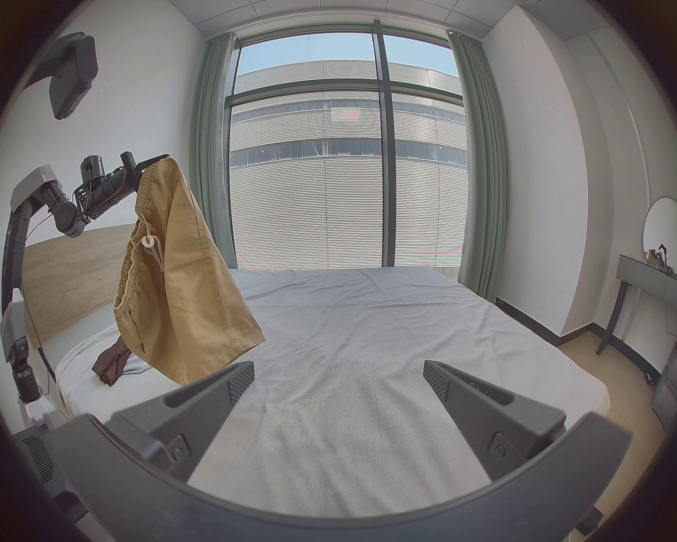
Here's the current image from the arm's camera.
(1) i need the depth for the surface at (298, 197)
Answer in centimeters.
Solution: I'd say 148.5 cm.
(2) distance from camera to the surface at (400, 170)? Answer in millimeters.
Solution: Estimated at 1344 mm.
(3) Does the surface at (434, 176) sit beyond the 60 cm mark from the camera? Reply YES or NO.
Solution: YES
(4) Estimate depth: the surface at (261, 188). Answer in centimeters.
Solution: Looks like 145.6 cm.
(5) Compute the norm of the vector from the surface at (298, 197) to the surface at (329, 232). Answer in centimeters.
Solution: About 40.1 cm.
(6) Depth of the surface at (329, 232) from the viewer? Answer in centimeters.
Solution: I'd estimate 156.2 cm.
